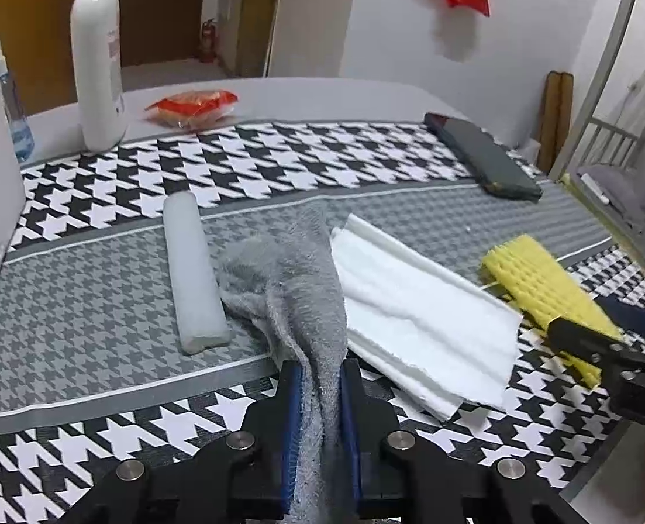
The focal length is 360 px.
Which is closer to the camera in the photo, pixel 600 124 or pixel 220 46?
pixel 600 124

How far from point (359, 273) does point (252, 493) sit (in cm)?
13.6

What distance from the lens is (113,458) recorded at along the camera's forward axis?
10.9cm

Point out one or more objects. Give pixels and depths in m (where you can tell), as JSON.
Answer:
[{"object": "grey sock", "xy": [302, 292]}, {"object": "red packet", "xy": [190, 105], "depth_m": 0.293}, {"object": "pump bottle", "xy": [97, 52], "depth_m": 0.201}, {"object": "folded white cloth", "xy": [421, 321], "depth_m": 0.167}, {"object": "white foam roll", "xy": [193, 275], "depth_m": 0.169}]

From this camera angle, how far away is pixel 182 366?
145 mm

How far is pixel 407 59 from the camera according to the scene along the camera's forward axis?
1.276 meters

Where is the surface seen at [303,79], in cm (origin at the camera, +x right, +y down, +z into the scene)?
(-2.6, -25.7, 46.0)

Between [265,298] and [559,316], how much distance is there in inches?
6.65

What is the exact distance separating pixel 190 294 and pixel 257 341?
0.125ft

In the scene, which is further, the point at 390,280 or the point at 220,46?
the point at 220,46

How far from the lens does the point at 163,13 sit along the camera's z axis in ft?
8.649

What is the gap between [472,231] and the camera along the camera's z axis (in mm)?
255

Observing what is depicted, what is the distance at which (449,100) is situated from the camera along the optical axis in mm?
1506

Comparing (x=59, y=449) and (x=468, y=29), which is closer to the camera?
(x=59, y=449)

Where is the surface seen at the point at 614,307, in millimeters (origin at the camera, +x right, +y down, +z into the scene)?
(215, 30, 199)

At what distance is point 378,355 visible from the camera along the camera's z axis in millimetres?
155

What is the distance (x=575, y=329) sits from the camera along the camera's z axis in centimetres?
16.1

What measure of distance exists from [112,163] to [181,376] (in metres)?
0.202
